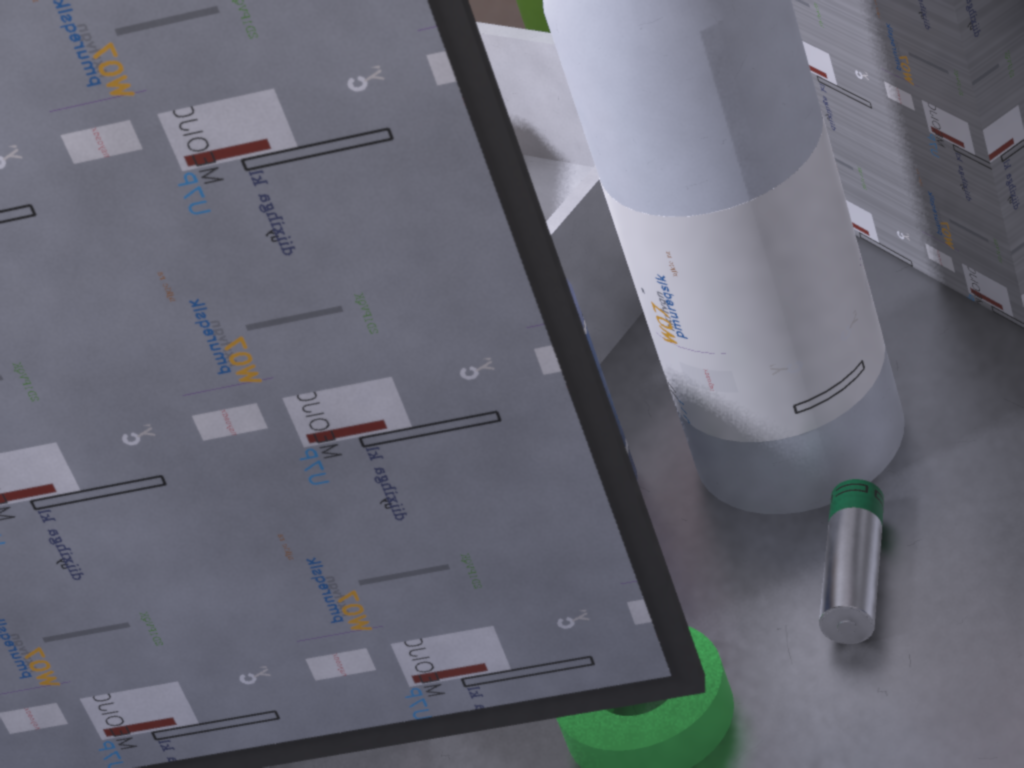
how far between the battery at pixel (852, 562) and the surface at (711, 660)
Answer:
0.067 meters
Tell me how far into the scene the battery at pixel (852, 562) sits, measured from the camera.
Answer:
1.164 meters
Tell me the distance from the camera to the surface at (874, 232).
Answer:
1.331 meters
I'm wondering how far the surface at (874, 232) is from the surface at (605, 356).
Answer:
0.129 meters
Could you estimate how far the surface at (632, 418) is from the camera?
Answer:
1.297 meters
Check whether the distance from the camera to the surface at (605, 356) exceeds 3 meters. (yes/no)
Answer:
No
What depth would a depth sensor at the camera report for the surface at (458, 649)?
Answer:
1.001 meters
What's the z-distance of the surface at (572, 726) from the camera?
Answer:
1.143 meters
